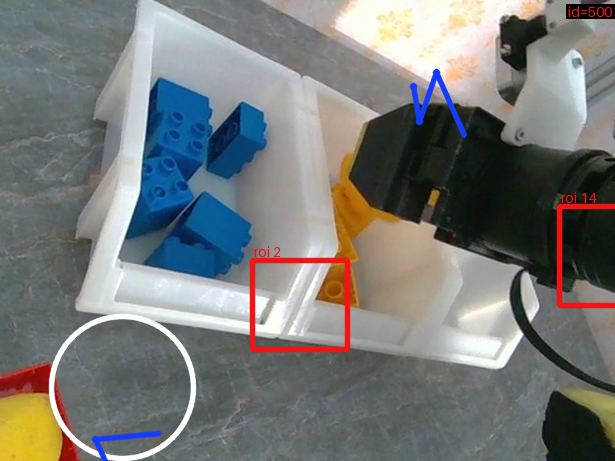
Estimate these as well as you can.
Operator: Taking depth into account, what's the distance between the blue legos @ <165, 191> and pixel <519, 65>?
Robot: 7.9in
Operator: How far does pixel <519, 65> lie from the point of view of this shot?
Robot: 10.1in
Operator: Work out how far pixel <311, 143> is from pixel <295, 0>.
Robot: 12.6in
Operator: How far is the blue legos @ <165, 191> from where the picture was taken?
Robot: 11.0in
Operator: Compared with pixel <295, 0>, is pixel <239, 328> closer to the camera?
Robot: yep
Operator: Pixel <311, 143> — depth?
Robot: 12.9in
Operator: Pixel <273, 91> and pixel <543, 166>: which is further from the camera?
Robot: pixel <273, 91>
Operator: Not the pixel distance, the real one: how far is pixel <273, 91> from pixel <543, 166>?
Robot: 7.5in
